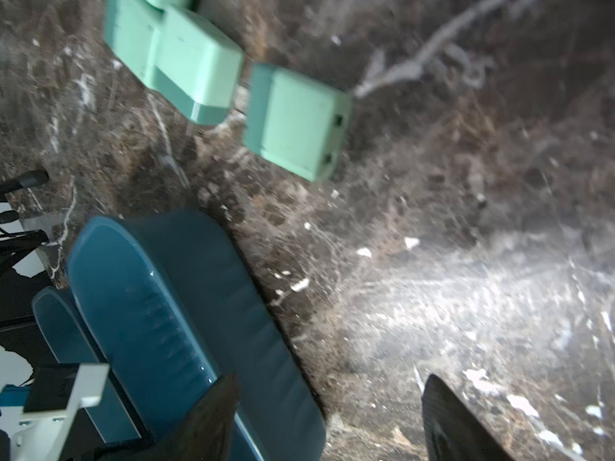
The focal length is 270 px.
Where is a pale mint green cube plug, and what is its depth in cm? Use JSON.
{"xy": [200, 58], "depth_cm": 14.1}
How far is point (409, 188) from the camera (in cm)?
13.5
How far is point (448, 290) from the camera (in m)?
0.142
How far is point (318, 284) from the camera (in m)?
0.184
